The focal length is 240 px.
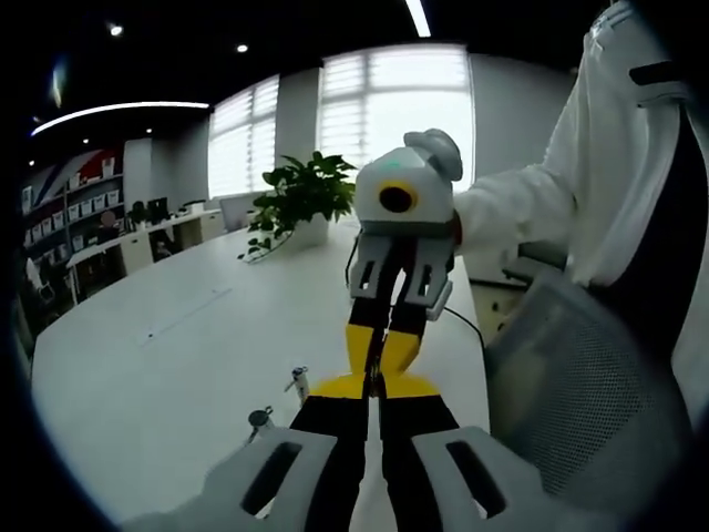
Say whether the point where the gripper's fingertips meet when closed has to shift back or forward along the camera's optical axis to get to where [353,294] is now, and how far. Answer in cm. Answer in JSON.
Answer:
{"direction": "forward", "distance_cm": 6.4}

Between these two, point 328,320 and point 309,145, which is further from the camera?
point 309,145

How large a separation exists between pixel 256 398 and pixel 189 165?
16.317 ft

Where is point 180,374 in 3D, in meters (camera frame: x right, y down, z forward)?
(-0.288, 0.157, 0.242)

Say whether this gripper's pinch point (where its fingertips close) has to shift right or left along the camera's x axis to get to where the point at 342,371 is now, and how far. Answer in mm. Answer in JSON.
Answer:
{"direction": "left", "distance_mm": 40}

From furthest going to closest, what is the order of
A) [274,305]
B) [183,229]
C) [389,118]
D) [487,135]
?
[183,229], [389,118], [487,135], [274,305]

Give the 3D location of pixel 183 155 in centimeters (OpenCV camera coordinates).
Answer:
(-377.5, -232.5, 319.0)

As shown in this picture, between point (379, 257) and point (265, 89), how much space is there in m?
3.71

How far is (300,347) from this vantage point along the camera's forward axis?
13.45 inches

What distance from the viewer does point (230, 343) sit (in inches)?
13.07

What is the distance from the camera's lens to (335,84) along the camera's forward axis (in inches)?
82.83

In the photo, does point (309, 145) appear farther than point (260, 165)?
No

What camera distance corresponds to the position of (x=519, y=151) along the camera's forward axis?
1.77 meters

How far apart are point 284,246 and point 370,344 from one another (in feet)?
2.65

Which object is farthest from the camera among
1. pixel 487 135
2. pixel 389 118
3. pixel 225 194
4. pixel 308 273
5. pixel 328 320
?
pixel 225 194

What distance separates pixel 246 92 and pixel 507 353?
416.5 centimetres

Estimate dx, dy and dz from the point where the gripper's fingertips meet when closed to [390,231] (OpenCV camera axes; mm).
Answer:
(13, -90, 71)

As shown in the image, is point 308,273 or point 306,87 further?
point 306,87

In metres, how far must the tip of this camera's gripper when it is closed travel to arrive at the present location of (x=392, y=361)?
0.03

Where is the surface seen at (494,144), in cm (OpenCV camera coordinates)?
(123.7, -124.7, 184.3)

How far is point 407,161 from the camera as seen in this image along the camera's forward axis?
0.15 meters

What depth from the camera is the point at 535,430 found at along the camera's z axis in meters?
0.17

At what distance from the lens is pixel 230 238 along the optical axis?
1026mm

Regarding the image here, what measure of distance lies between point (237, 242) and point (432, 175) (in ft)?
3.45

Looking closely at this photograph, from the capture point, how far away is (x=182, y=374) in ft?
0.80

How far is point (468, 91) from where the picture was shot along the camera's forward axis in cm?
174.3

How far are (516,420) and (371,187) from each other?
299 mm
